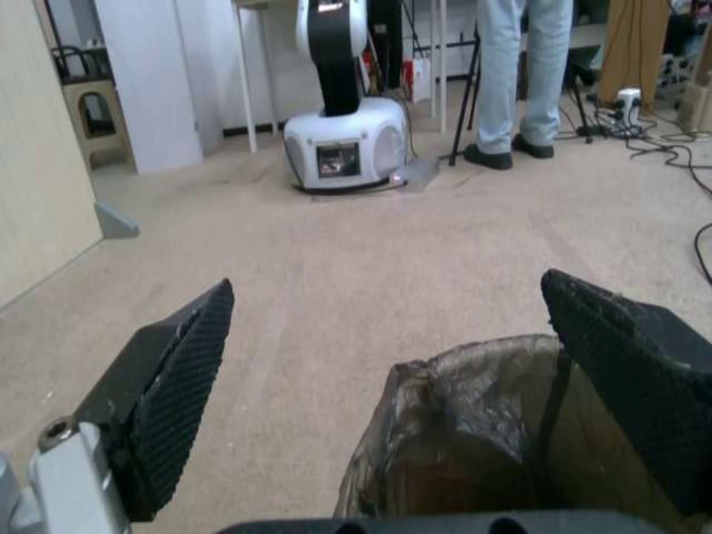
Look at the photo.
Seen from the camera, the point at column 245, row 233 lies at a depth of 112 cm.
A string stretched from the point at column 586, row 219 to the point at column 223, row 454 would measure 102 cm.
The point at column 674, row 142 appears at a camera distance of 150 cm.
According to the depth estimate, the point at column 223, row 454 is 51 cm from the camera.
